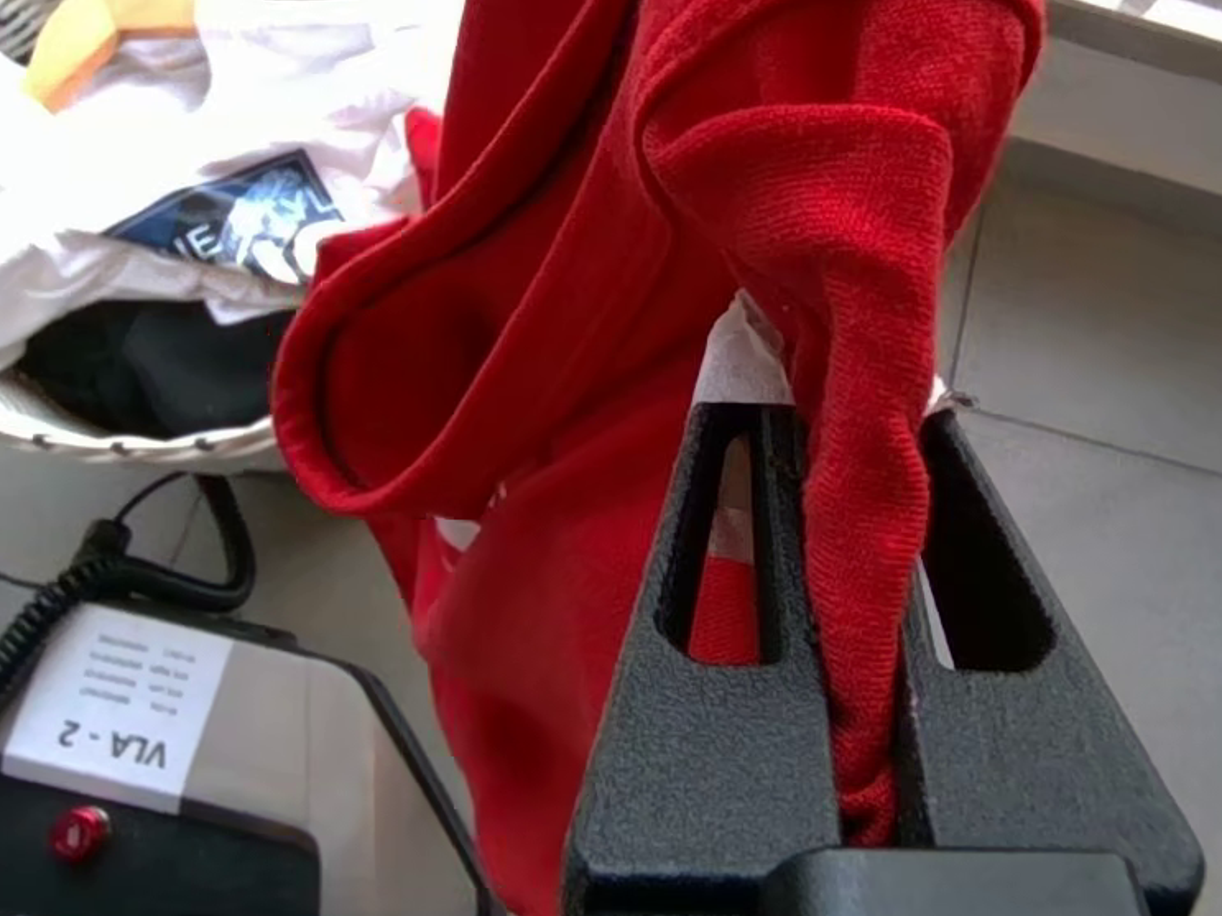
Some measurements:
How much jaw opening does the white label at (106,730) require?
103 millimetres

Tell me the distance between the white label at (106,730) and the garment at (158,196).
307 millimetres

